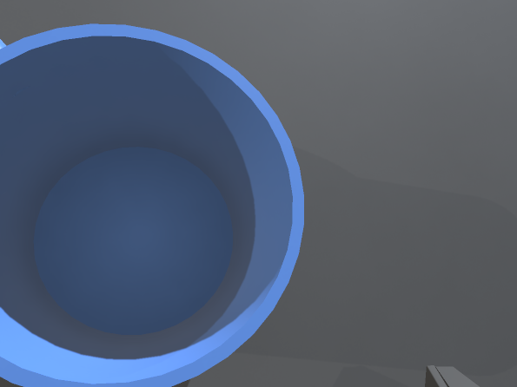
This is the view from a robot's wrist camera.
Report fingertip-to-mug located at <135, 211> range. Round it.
0.09 metres
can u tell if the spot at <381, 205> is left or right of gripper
right
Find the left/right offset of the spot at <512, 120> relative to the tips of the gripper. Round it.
right: 0.14 metres
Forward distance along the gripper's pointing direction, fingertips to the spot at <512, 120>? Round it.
0.14 metres
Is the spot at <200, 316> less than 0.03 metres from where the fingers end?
no
